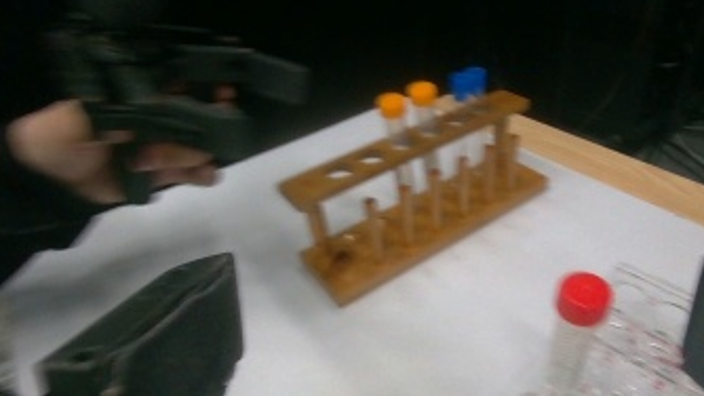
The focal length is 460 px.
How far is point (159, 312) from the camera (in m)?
0.065
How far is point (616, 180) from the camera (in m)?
0.497
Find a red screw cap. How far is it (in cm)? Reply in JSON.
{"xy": [584, 291], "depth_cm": 18.0}
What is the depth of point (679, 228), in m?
0.397
